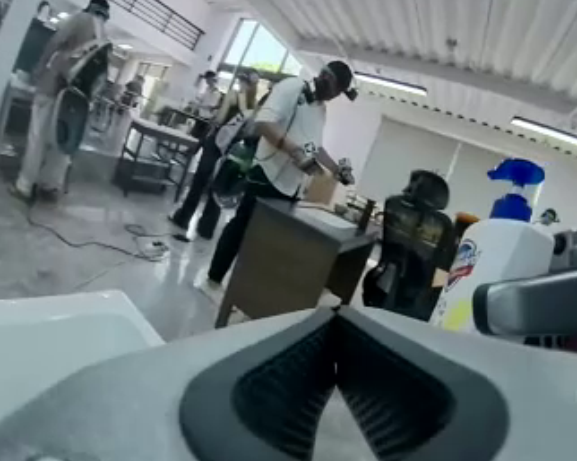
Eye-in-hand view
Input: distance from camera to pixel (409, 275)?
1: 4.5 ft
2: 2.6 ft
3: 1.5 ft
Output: 1
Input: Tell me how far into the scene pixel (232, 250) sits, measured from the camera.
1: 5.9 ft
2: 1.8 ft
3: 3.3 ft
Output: 1
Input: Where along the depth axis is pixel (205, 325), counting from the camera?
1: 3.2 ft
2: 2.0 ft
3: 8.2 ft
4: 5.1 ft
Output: 4
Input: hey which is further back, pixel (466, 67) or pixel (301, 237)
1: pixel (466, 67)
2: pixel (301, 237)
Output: 1
